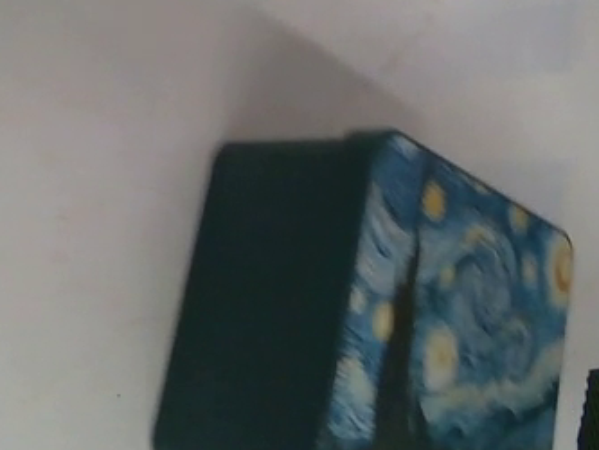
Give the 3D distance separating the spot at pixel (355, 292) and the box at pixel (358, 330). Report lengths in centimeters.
1.2
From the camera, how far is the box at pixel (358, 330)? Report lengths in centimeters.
22.0
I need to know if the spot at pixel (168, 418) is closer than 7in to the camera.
No
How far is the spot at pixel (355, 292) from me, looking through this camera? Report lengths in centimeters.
21.7
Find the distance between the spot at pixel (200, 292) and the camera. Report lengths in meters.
0.255
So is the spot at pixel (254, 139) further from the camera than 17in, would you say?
No
